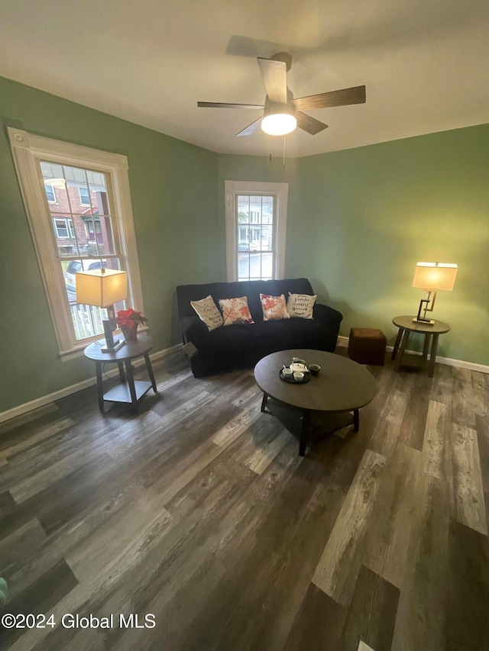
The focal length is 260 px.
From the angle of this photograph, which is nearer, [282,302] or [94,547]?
[94,547]

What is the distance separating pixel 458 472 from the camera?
175 cm

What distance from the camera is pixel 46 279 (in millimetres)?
2307

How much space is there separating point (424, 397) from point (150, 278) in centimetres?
331

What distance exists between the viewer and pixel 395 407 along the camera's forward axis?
2424mm

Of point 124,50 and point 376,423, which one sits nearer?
point 124,50

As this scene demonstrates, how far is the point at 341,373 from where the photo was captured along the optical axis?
2141 mm

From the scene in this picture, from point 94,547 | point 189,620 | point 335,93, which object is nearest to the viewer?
point 189,620

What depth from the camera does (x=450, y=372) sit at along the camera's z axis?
9.91 feet

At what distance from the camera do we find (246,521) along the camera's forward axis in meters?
1.46

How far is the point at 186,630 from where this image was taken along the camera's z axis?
3.47 feet

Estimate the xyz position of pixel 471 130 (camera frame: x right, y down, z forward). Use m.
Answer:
(2.33, -2.00, 2.62)

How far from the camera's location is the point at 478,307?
2.93m

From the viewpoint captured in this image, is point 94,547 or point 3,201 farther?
point 3,201

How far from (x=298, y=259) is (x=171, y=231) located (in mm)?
1985

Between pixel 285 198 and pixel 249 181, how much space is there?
0.59m

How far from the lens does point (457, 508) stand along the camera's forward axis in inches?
59.9

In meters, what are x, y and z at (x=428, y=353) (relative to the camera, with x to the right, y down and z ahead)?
(2.40, 0.37, 3.34)

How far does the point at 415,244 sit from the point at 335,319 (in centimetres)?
131

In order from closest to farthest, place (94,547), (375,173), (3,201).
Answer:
(94,547) → (3,201) → (375,173)

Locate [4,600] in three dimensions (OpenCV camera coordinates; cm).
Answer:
(-95, 109, 101)

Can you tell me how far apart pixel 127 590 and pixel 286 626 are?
721mm

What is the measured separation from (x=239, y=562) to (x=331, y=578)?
17.4 inches
